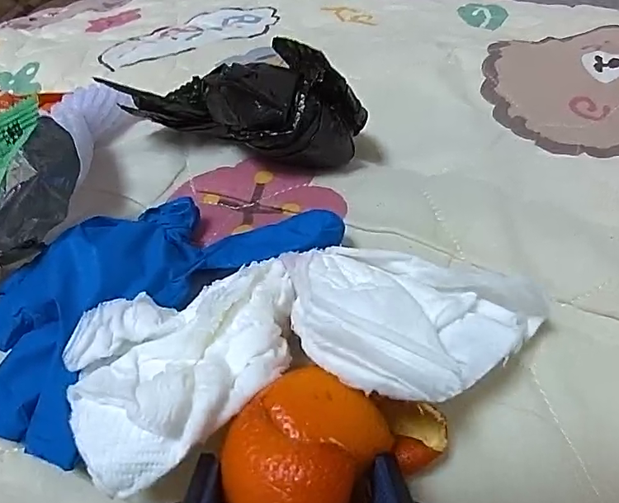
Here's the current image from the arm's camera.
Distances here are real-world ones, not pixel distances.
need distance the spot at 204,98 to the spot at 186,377 Approximately 15.5 centimetres.
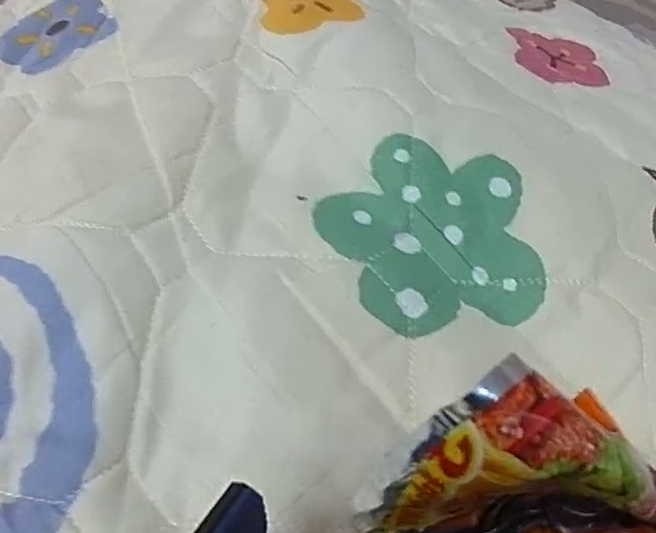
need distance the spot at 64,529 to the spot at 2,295 Approximately 8.6 centimetres.
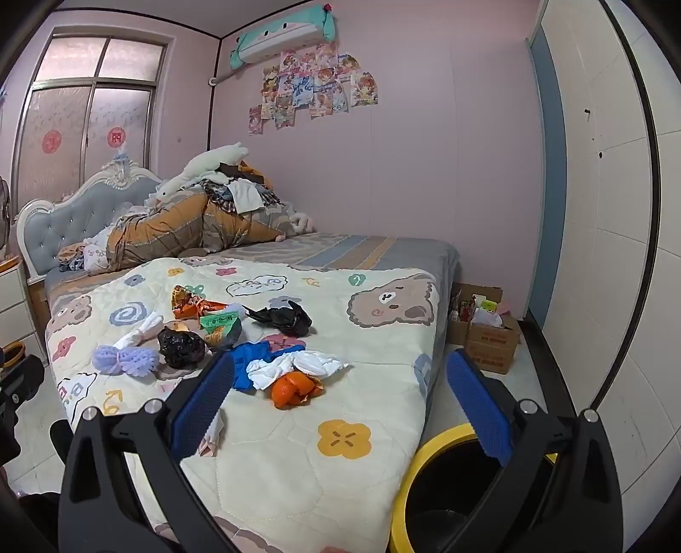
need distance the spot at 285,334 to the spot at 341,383 Approximately 15.5 centimetres.
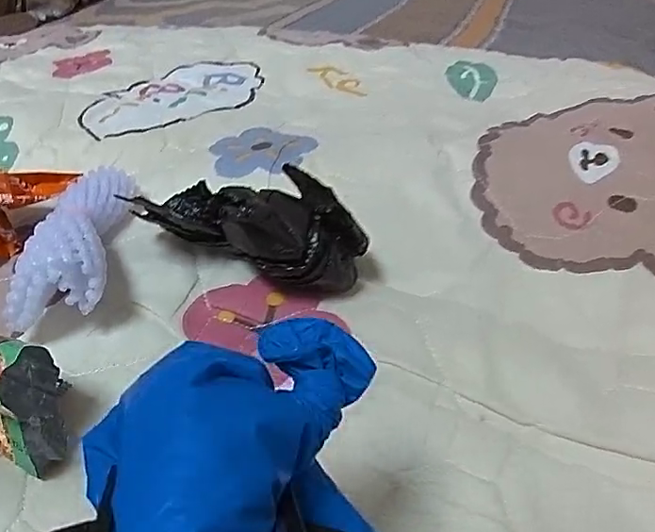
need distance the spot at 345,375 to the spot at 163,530 Approximately 6.5 centimetres.
